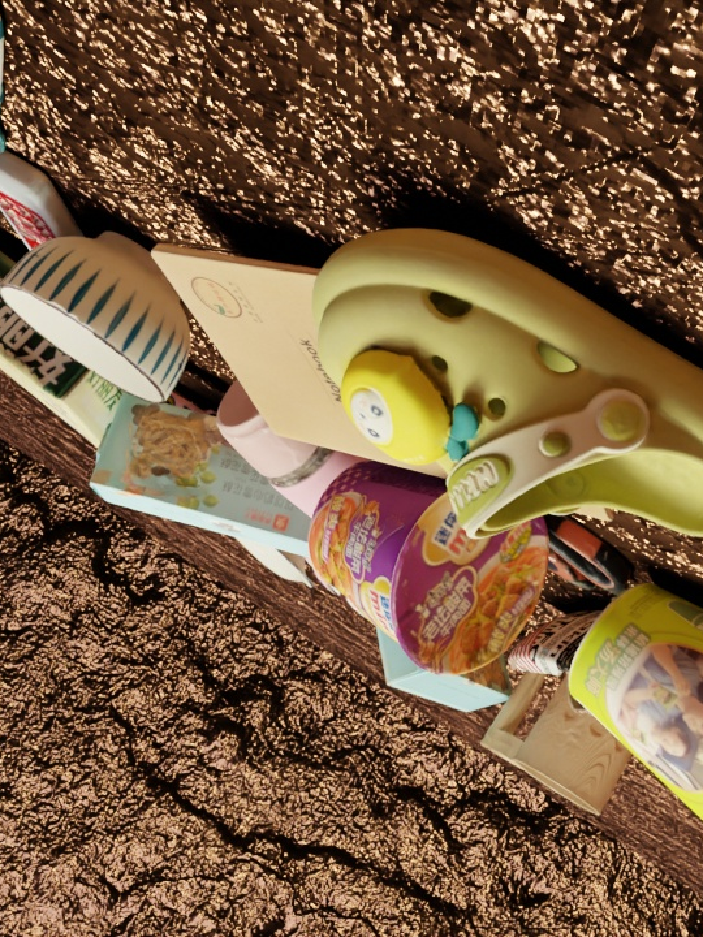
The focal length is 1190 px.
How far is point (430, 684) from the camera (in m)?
1.008
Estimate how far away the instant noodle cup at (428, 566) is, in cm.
66.1
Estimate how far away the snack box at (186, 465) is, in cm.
88.2
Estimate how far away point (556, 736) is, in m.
0.983
